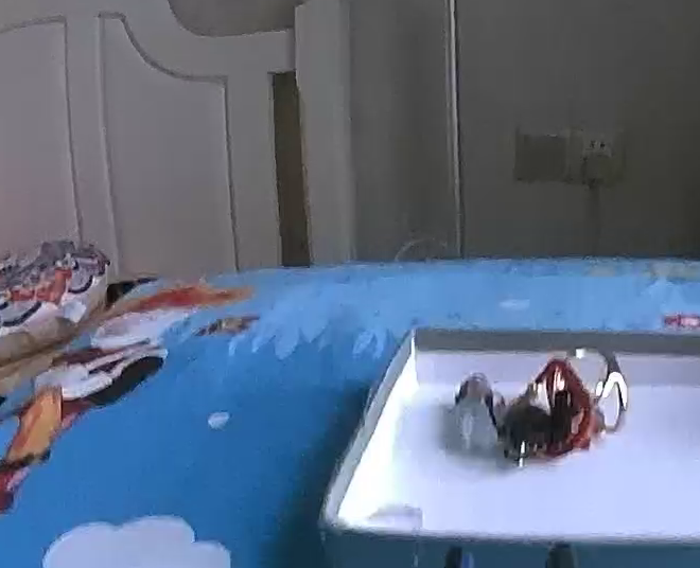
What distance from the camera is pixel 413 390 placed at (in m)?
0.343

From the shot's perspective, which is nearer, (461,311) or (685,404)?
(685,404)

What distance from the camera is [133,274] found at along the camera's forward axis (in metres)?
1.173

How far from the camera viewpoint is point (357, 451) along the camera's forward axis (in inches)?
9.42

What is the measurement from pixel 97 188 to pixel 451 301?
873 mm

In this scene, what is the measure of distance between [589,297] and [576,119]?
0.604 m

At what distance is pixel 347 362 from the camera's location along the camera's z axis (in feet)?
1.324

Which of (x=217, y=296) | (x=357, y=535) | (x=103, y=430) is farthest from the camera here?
(x=217, y=296)

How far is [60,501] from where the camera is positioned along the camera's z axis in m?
0.287

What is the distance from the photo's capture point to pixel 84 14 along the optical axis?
41.88 inches

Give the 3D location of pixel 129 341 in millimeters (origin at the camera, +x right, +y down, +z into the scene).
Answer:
(-169, 37, 479)

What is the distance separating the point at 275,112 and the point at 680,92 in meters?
0.653

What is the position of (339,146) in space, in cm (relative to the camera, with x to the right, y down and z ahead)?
(-2.2, -21.8, 103.2)

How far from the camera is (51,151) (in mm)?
1140

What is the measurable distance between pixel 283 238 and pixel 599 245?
0.528 m

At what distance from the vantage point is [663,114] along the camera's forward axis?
0.953 m

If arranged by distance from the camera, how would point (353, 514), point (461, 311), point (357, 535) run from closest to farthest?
point (357, 535), point (353, 514), point (461, 311)

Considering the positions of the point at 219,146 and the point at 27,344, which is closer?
the point at 27,344

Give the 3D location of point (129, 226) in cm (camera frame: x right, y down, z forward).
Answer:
(-40.5, -11.6, 115.1)

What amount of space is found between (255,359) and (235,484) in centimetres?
14.6

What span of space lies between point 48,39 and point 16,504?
1.064 metres

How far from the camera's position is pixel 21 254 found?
0.963m

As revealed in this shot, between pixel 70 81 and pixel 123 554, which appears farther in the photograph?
pixel 70 81
